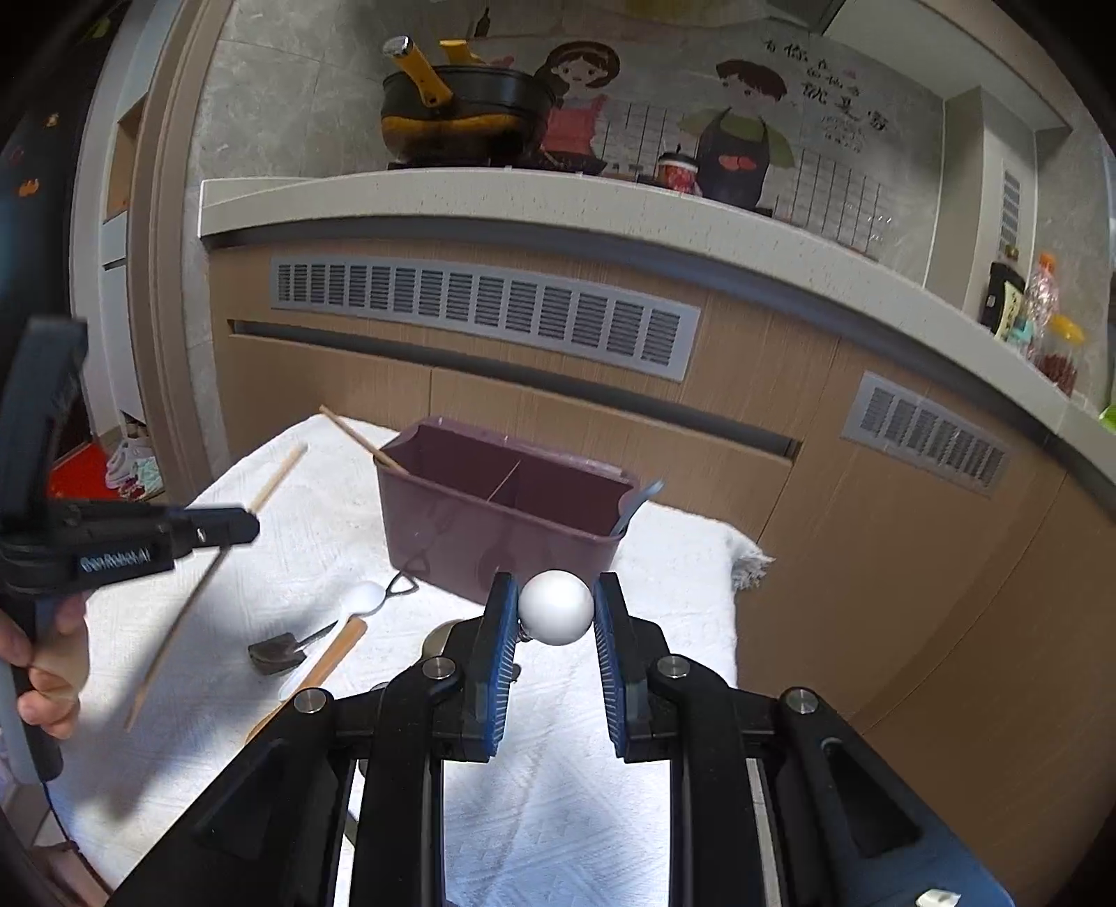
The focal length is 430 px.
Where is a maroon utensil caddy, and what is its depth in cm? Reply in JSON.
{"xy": [462, 536], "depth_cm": 29.8}
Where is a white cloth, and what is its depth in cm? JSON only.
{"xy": [552, 823], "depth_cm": 18.9}
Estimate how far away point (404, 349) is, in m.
0.504
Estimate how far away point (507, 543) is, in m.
0.287
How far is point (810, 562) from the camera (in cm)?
48.0
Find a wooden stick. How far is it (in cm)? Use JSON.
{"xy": [377, 455], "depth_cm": 30.0}
